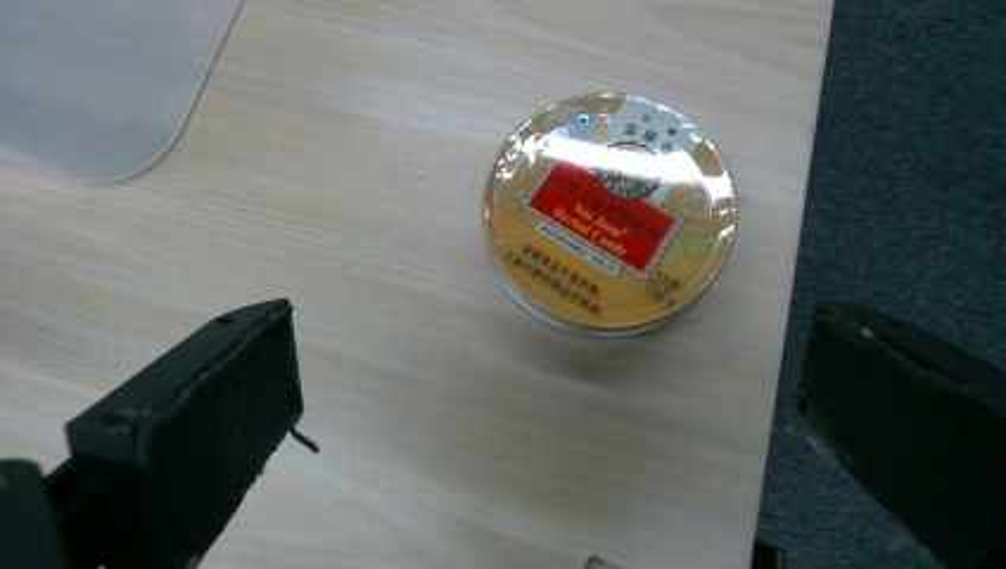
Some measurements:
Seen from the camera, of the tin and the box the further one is the box.
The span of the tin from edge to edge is 6.9 cm.
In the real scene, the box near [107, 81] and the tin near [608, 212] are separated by 19.5 cm, point to point.
